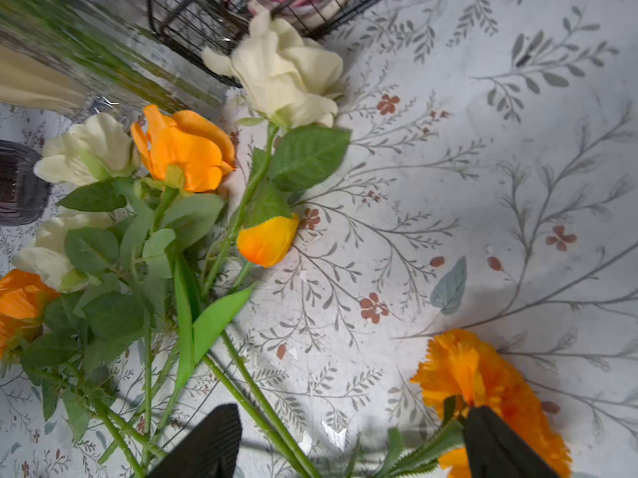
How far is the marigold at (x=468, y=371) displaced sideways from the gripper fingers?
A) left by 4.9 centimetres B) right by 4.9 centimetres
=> B
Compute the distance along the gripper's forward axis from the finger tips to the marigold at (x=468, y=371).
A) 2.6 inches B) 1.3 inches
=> B
